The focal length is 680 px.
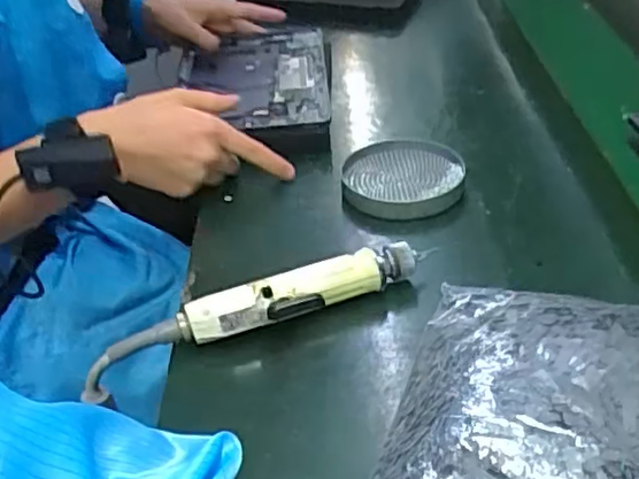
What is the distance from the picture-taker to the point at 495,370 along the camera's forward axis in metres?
0.410

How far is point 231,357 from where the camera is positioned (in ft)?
1.638

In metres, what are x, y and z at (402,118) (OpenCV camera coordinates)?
(0.100, -0.132, 0.799)

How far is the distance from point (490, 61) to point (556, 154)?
24.7 centimetres

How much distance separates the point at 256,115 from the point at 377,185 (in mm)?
160

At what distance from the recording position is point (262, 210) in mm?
660

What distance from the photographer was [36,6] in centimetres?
62.4

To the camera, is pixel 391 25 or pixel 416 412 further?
pixel 391 25

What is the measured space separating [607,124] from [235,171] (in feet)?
1.569

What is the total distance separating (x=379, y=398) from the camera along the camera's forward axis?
0.445m

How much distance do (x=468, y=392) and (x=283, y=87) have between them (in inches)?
19.98

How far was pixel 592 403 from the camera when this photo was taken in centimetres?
37.5

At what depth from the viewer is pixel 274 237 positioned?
2.089ft

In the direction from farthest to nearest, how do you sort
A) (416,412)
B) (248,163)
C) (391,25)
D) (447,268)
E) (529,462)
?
1. (391,25)
2. (248,163)
3. (447,268)
4. (416,412)
5. (529,462)

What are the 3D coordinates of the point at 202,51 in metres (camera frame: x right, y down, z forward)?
(-0.129, -0.214, 0.880)

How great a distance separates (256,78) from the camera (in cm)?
84.0

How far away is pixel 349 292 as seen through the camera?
50.8cm

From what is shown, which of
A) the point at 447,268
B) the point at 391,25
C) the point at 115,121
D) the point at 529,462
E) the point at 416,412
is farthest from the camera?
the point at 391,25

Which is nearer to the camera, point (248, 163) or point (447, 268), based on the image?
point (447, 268)

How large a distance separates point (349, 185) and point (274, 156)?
7.6 cm

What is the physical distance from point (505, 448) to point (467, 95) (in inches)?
21.68

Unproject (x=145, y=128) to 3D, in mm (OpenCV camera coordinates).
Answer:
(-139, -87, 614)

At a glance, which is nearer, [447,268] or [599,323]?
[599,323]
